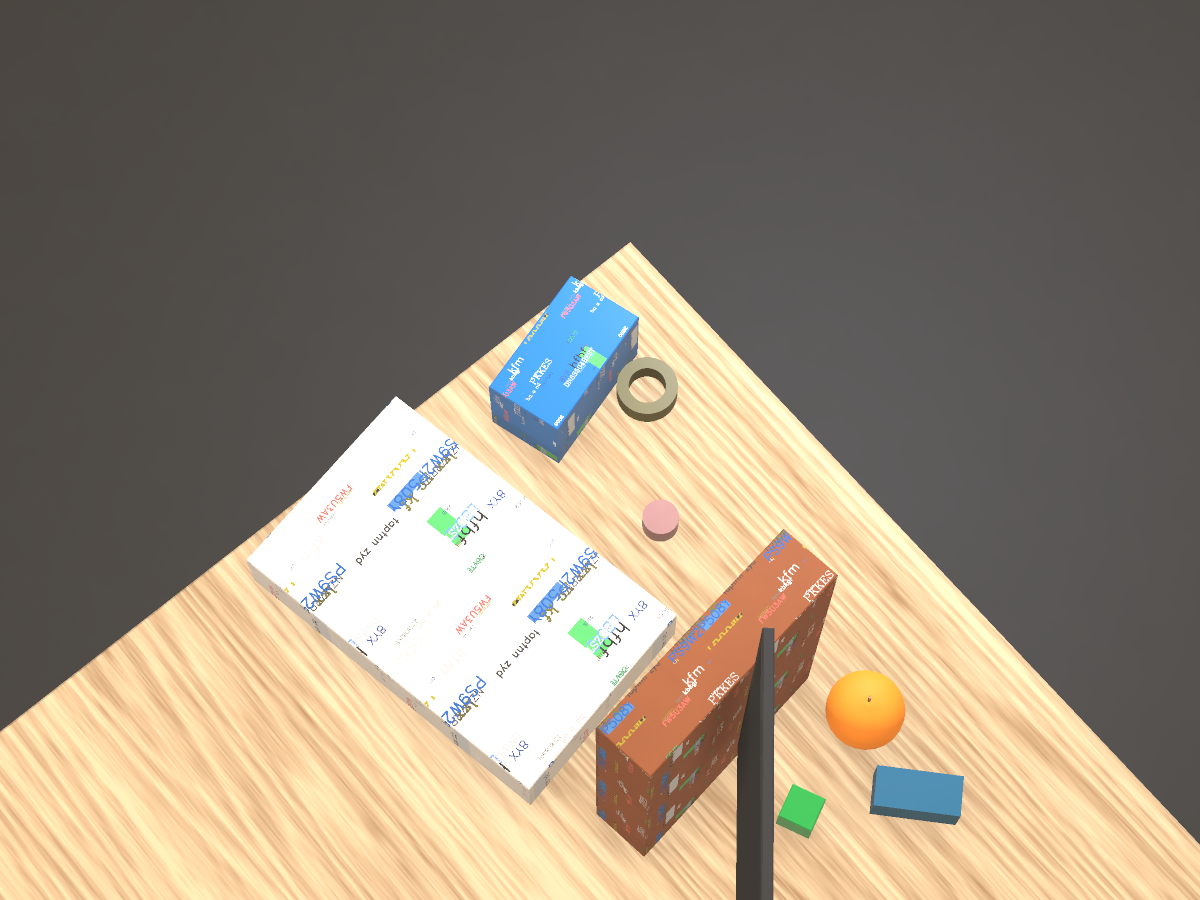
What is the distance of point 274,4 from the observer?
3.06m

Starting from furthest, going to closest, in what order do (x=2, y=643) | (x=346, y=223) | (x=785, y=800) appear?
1. (x=346, y=223)
2. (x=2, y=643)
3. (x=785, y=800)

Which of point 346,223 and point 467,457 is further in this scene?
point 346,223

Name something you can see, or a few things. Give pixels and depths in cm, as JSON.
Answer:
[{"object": "cap", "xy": [660, 520], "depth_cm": 210.2}, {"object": "block", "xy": [916, 795], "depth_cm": 200.8}]

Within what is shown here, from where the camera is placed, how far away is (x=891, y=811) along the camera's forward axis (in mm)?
2018

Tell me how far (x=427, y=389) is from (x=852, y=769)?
98.6 cm

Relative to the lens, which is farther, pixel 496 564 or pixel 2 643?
pixel 2 643

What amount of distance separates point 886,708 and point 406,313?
108.1cm

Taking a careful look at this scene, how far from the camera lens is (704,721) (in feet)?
5.85

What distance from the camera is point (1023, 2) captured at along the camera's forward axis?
3.06 m

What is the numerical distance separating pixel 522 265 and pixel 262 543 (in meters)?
0.95

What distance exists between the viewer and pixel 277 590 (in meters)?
2.06

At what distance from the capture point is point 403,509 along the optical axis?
2070 mm

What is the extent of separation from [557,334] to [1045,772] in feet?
1.77

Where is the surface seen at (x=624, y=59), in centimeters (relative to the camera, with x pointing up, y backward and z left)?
(47.3, -303.5, -3.0)

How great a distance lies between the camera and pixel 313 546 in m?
2.06

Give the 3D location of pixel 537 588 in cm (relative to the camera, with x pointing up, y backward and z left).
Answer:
(-11.3, -204.6, 5.1)

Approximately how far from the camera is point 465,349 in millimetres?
2901
